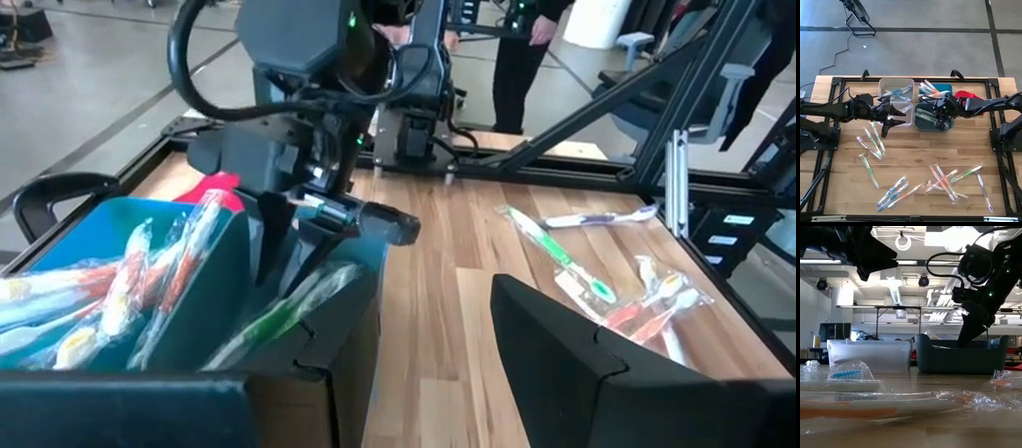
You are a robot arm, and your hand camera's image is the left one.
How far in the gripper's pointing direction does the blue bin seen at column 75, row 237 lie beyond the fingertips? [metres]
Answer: approx. 0.226 metres
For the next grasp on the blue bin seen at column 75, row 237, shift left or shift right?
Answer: left
